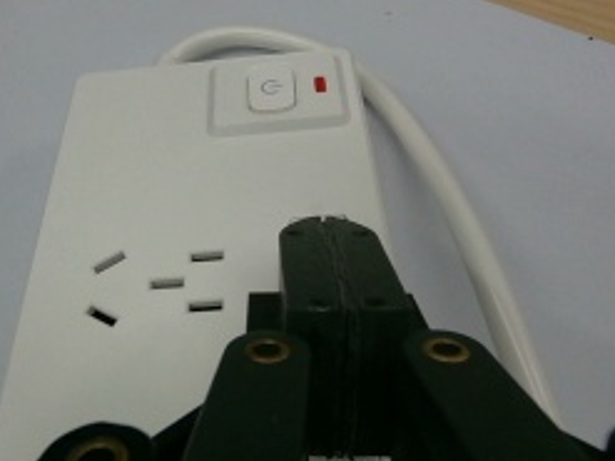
So how far is the power button at [270, 78] from the power strip at [215, 148]?
1.1 in

Does the power button at [270, 78] stretch wider than 1 in? (yes/no)
no

